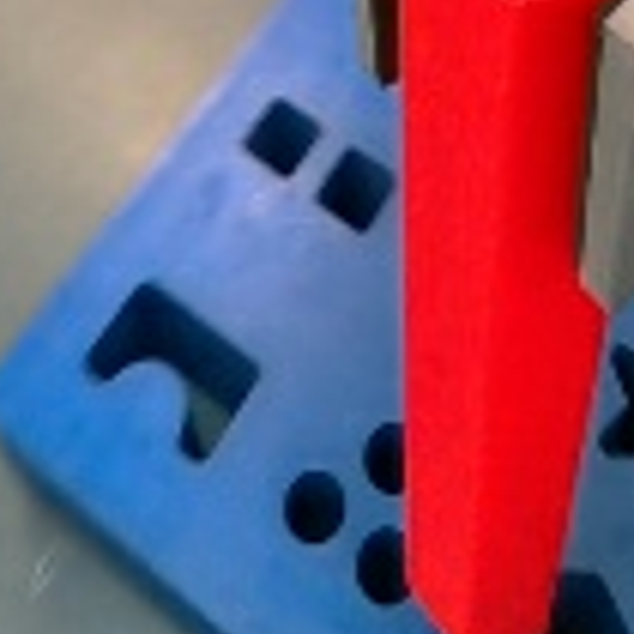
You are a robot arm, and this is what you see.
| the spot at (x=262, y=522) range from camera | 0.287 m |
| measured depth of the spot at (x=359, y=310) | 0.314 m |
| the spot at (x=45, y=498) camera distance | 0.353 m |
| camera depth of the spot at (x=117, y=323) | 0.326 m |
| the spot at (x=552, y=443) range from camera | 0.173 m |
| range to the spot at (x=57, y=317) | 0.325 m |
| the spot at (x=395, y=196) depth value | 0.331 m |
